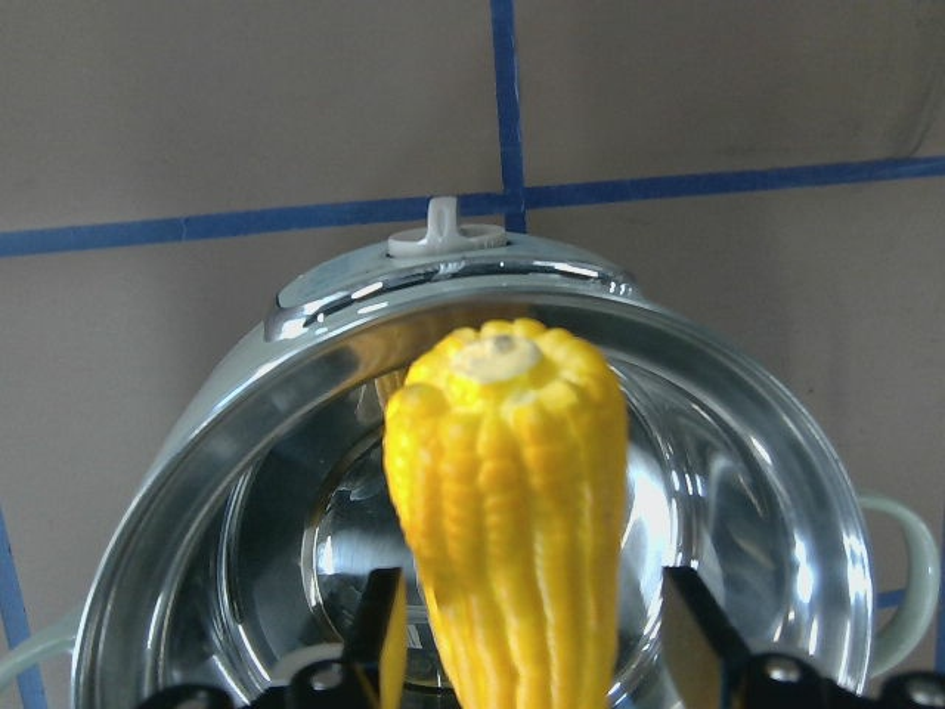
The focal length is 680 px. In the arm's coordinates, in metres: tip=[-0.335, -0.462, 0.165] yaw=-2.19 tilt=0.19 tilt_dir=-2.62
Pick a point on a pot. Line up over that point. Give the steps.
Pot: pixel (251, 538)
Spot straight below the gripper: (524, 592)
Offset right in the picture ~ -0.082 m
Offset up in the picture ~ -0.029 m, after correcting for the viewing angle (in raw pixels, the point is above the landing spot)
Picture right, in the arm's axes = (cos(yaw), sin(yaw)) = (cos(-2.19), sin(-2.19)) = (-0.580, -0.814)
Picture up, in the arm's axes = (-sin(yaw), cos(yaw)) = (0.814, -0.580)
Move = offset right * picture right + offset up * picture up = -0.082 * (-0.580, -0.814) + (-0.029) * (0.814, -0.580) = (0.024, 0.084) m
New position = tip + move = (-0.335, -0.462) + (0.024, 0.084) = (-0.311, -0.378) m
Distance to move = sqrt(0.024**2 + 0.084**2) = 0.087 m
Already lined up (within 0.02 m)? 0.087 >= 0.02, so no
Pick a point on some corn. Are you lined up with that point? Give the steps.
Corn: pixel (507, 421)
Spot straight below the gripper: (524, 592)
Offset right in the picture ~ -0.004 m
Offset up in the picture ~ 0.042 m
Picture right, in the arm's axes = (cos(yaw), sin(yaw)) = (cos(-2.19), sin(-2.19)) = (-0.580, -0.814)
Picture up, in the arm's axes = (-sin(yaw), cos(yaw)) = (0.814, -0.580)
Move = offset right * picture right + offset up * picture up = -0.004 * (-0.580, -0.814) + 0.042 * (0.814, -0.580) = (0.037, -0.021) m
New position = tip + move = (-0.335, -0.462) + (0.037, -0.021) = (-0.298, -0.483) m
Distance to move = sqrt(0.037**2 + (-0.021)**2) = 0.043 m
Lined up (within 0.02 m)? 0.043 >= 0.02, so no
